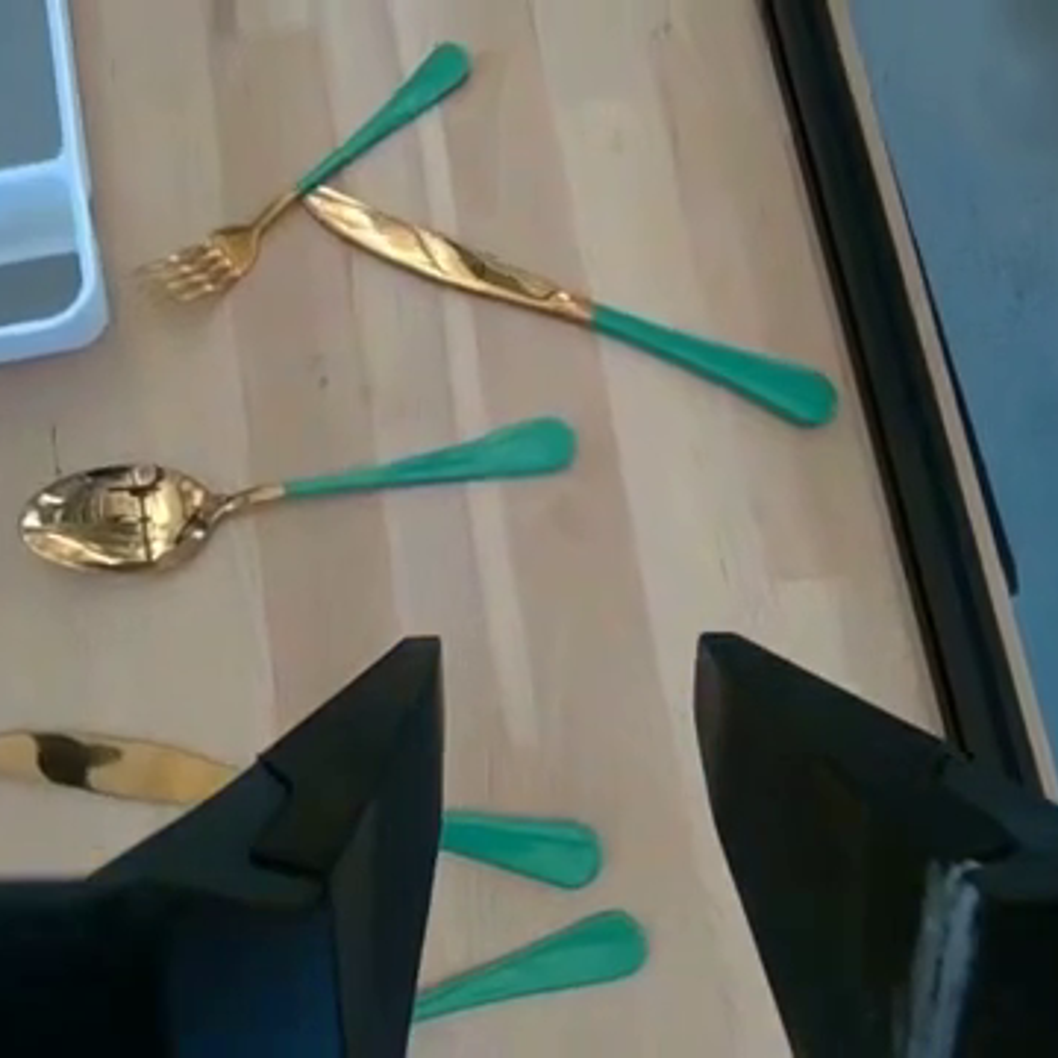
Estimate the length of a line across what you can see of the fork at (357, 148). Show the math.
True span ≈ 16.2 cm
Opposite edges: (160, 295), (469, 66)
Span in the image = sqrt((469 - 160)^2 + (295 - 66)^2) = 385 px
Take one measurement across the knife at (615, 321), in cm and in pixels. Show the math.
True span ≈ 22.6 cm
Opposite edges: (307, 200), (832, 407)
Span in the image = sqrt((832 - 307)^2 + (407 - 200)^2) = 564 px
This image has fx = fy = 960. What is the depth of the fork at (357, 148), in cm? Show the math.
Depth = focal length * true span / span in the image = 960 * 16.2 / 385 = 40.4 cm
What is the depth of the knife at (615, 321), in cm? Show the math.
Depth = focal length * true span / span in the image = 960 * 22.6 / 564 = 38.5 cm
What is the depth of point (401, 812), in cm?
8.2
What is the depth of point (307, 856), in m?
0.061
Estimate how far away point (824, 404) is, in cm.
37.2
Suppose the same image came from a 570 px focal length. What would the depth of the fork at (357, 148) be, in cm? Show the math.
Depth = focal length * true span / span in the image = 570 * 16.2 / 385 = 24.0 cm
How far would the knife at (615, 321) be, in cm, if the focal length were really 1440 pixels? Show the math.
Depth = focal length * true span / span in the image = 1440 * 22.6 / 564 = 57.7 cm
